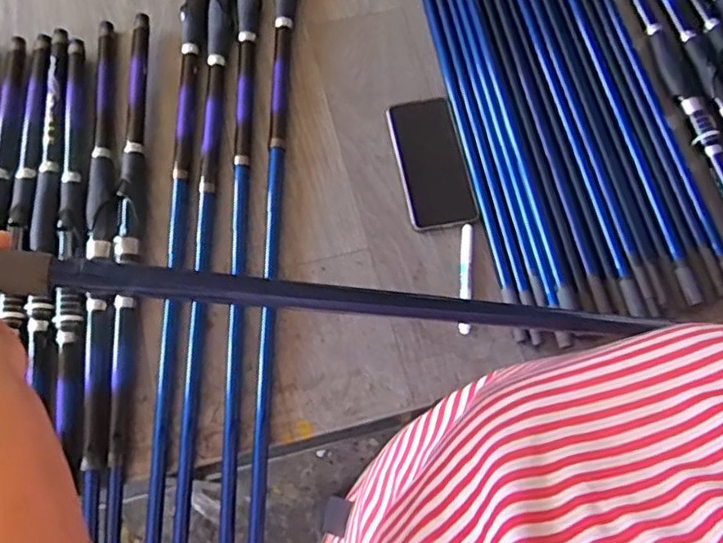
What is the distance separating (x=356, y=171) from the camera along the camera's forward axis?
70.1 cm

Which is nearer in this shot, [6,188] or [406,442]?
[406,442]

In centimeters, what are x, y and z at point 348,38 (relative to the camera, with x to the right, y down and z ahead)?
(-1.6, -29.0, 76.6)

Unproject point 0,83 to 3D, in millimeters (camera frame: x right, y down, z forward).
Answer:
(-417, -218, 710)

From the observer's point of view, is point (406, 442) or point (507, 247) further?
point (507, 247)

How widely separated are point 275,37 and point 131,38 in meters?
0.172

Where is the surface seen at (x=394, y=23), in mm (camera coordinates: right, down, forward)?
(41, -310, 769)

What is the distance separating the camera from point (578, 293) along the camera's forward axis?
630 millimetres

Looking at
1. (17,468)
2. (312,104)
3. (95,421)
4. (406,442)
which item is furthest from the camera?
(312,104)

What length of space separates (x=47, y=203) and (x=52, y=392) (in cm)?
20.3

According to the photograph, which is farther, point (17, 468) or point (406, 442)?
point (406, 442)

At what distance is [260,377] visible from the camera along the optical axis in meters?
0.618

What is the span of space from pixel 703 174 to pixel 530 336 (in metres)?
0.288

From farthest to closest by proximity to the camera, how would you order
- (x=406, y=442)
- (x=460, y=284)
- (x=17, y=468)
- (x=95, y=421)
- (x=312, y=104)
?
(x=312, y=104) > (x=460, y=284) > (x=95, y=421) > (x=406, y=442) > (x=17, y=468)

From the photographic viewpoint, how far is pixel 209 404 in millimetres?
614

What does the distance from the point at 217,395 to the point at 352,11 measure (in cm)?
49.7

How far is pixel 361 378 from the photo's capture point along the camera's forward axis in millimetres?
624

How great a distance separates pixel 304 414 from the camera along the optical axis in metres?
0.608

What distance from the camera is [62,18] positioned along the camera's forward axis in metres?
0.755

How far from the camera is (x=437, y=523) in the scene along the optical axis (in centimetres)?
26.5

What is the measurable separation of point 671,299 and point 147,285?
1.804 ft

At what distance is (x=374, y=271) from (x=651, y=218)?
0.311 metres

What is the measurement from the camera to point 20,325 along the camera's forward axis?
0.611 meters
